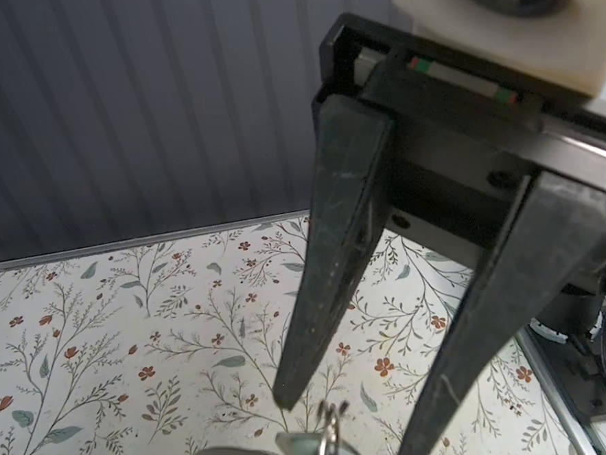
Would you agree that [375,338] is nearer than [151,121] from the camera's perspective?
Yes

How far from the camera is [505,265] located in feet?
0.37

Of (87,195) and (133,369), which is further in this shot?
(87,195)

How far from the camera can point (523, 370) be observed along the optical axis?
434 mm

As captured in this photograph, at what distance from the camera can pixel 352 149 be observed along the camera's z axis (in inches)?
4.95

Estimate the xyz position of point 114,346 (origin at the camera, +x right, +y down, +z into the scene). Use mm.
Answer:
(-212, 125, 534)

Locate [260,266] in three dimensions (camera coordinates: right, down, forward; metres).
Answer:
(-0.053, 0.046, 0.596)

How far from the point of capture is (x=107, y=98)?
0.62 m

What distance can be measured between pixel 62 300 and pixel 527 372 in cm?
54.9

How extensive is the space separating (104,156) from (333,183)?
0.62 m

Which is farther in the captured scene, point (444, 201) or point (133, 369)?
point (133, 369)

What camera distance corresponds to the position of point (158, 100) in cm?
62.0

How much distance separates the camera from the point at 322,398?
44.4 cm

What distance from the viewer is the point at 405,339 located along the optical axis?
0.48m

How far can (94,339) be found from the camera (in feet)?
1.79

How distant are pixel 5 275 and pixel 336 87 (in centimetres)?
67.5

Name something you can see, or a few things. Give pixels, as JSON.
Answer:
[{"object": "keyring", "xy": [329, 439]}]

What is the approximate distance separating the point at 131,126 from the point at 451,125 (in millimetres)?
597
